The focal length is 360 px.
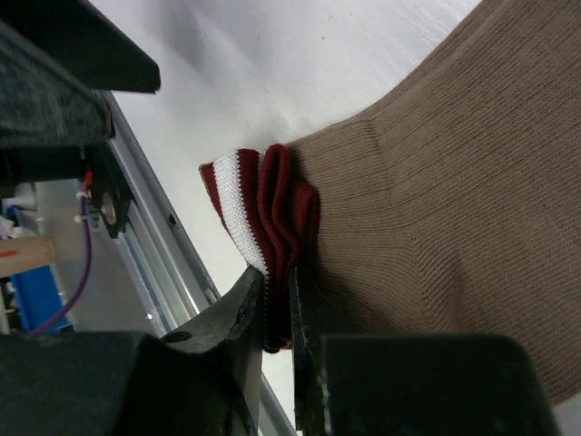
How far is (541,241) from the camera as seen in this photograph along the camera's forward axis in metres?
0.086

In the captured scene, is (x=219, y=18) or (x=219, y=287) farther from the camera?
(x=219, y=287)

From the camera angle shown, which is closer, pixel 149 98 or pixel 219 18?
pixel 219 18

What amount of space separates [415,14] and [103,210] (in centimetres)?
31.6

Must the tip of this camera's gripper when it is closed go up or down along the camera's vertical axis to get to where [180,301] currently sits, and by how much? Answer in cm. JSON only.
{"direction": "down", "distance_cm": 3.7}

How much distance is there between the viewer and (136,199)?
0.907 feet

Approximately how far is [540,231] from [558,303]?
18 mm

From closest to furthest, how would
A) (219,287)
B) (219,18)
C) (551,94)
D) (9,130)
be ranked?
(551,94) → (9,130) → (219,18) → (219,287)

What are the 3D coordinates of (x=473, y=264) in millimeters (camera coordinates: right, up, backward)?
(50, -12, -98)

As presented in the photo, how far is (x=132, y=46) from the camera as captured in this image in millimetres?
166

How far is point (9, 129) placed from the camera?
10.5 cm

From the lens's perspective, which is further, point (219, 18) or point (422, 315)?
point (219, 18)

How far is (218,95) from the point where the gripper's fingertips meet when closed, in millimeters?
87

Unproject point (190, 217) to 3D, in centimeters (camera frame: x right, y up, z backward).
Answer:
(-6.1, 0.2, -21.3)

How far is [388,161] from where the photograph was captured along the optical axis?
0.110 metres

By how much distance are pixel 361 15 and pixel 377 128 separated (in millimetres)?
35

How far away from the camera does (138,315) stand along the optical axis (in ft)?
1.047

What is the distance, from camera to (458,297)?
10.2cm

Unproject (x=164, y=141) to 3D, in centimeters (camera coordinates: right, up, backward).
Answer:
(-7.9, 4.9, -22.1)

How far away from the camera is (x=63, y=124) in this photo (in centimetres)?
10.8

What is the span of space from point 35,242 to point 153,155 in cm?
52.0

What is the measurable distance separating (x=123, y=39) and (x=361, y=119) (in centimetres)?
12.3

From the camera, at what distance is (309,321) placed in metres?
0.083

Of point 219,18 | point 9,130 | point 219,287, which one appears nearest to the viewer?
point 9,130

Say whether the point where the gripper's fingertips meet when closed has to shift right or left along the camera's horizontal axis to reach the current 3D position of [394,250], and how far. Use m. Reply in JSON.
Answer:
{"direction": "right", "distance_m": 0.038}

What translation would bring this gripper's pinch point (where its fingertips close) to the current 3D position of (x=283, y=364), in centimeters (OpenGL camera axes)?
(0.1, -5.0, -2.4)
